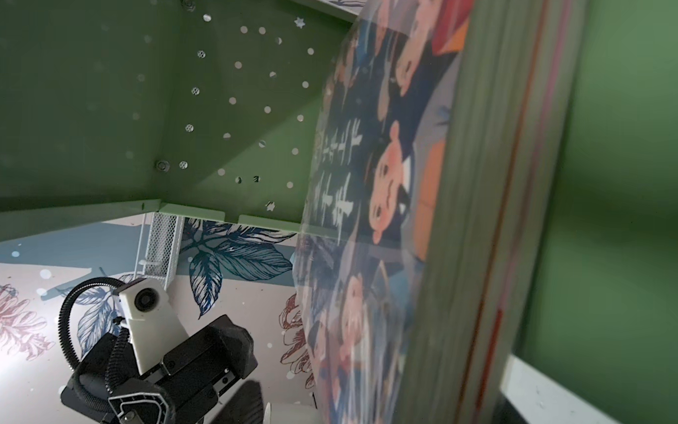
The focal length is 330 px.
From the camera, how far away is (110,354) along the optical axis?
1.252 feet

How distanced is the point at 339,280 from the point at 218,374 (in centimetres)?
29.2

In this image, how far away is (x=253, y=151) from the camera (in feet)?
1.009

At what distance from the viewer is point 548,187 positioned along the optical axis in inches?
2.75

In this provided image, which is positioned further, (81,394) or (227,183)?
(81,394)

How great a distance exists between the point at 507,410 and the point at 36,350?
0.861 meters

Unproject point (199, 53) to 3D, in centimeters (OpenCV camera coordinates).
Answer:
(-11.7, -12.7, 29.2)

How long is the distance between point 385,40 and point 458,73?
0.069 m

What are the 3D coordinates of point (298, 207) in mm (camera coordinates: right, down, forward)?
(-36, -4, 319)

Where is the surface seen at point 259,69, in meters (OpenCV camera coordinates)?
(-0.069, -0.120, 0.304)

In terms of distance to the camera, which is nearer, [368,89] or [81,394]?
[368,89]

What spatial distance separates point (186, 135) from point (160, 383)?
0.735 ft

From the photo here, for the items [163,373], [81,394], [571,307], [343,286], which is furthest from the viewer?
[81,394]

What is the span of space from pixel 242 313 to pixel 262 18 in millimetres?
587

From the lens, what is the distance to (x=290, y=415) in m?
0.629

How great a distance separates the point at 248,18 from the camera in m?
0.298

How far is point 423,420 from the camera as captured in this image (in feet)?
0.232

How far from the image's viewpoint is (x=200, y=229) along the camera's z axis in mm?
702

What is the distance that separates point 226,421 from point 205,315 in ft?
2.321

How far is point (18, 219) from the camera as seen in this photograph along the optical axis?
0.388 ft

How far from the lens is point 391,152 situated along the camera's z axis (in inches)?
4.00

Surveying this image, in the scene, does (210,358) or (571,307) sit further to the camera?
(210,358)

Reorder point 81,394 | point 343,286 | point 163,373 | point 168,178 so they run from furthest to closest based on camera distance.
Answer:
point 81,394, point 163,373, point 168,178, point 343,286
